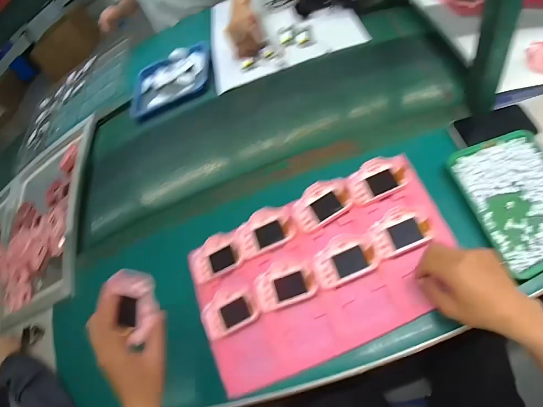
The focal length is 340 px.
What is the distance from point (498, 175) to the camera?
1.372 feet

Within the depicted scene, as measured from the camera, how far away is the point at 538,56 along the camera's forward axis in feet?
1.452

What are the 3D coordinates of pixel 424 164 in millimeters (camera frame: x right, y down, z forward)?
(228, -62, 471)

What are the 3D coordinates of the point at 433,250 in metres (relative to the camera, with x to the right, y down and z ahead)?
(0.179, 0.052, 0.343)

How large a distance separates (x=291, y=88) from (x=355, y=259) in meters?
0.430

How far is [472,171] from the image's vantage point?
16.82 inches

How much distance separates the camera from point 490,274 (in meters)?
0.297

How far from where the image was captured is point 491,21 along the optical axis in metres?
0.336

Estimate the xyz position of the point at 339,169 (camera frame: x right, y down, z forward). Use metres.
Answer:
(0.103, -0.052, 0.515)

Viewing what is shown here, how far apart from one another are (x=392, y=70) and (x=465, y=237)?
1.291 ft

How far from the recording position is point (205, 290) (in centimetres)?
49.2

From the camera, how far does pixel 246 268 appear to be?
18.94 inches

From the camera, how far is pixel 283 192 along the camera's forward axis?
20.81 inches

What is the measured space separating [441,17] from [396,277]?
58.0 centimetres

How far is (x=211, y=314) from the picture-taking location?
46.6 centimetres

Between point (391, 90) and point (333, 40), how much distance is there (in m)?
0.198
